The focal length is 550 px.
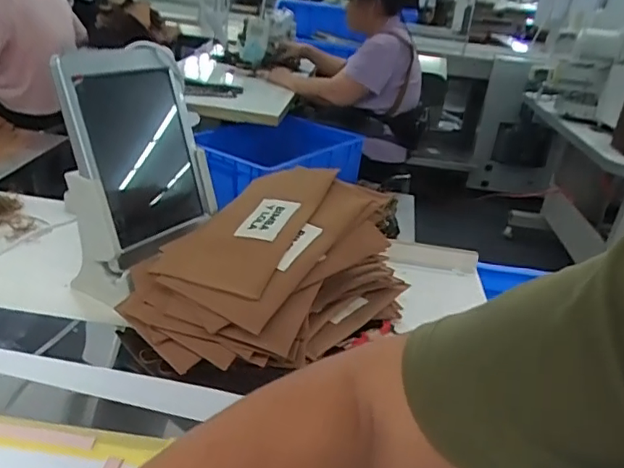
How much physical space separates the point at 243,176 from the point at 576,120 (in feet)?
5.031

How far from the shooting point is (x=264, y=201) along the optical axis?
0.533m

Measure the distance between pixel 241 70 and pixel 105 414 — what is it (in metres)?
2.016

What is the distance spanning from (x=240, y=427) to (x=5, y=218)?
22.48 inches

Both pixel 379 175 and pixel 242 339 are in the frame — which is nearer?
pixel 242 339

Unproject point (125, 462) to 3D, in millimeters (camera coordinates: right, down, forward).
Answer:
(-125, 153, 369)

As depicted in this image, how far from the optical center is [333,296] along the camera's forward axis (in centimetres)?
54.6

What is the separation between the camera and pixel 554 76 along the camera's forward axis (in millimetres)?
2427

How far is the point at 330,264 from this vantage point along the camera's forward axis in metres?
0.482

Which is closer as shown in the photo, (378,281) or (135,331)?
(135,331)

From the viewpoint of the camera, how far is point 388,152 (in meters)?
2.083

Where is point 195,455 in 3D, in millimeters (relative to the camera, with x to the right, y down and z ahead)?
(-56, 106, 265)

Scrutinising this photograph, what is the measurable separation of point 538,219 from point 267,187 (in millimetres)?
2512

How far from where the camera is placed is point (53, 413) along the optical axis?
42.3cm

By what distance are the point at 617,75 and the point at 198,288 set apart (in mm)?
2223

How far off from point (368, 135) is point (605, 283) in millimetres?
1732

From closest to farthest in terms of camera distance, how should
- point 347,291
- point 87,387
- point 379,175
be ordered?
point 87,387
point 347,291
point 379,175

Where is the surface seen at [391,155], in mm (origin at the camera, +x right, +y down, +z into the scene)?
(303, -299, 2103)

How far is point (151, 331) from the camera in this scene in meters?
0.459

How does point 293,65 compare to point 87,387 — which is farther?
point 293,65

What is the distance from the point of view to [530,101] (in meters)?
2.526

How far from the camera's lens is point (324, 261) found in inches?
19.04

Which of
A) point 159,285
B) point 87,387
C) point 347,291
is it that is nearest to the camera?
point 87,387
